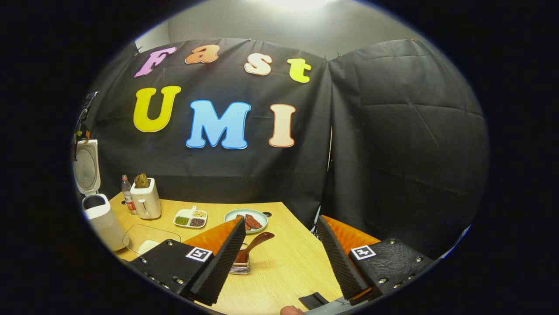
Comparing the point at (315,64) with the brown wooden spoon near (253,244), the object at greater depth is the point at (315,64).
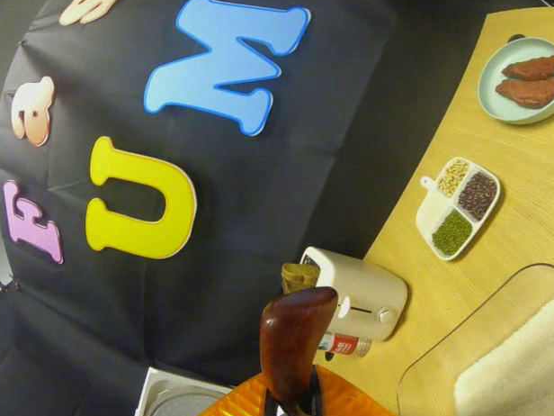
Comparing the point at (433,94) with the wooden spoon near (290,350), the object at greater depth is the point at (433,94).
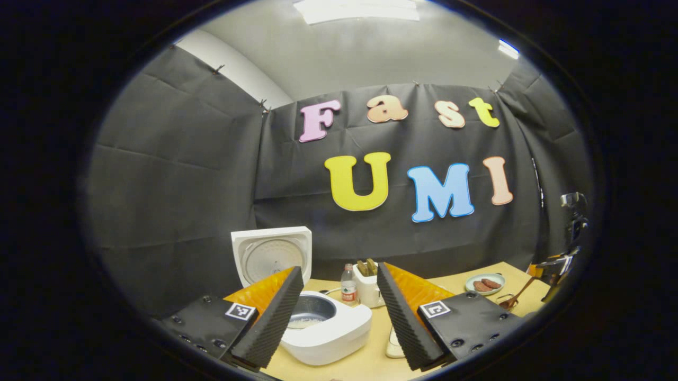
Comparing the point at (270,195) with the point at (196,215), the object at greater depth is the point at (270,195).
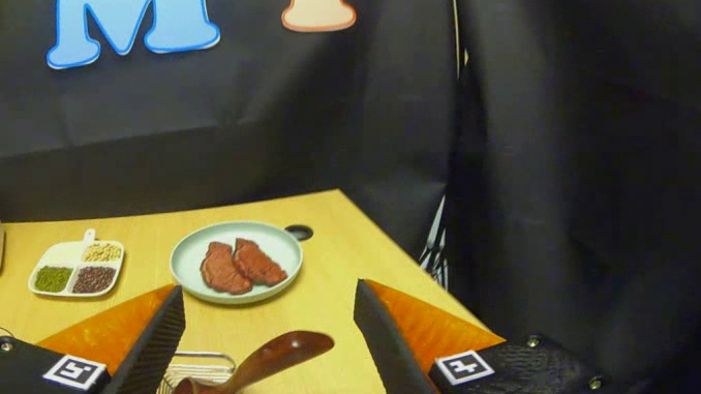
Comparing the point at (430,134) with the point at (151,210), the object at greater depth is the point at (430,134).
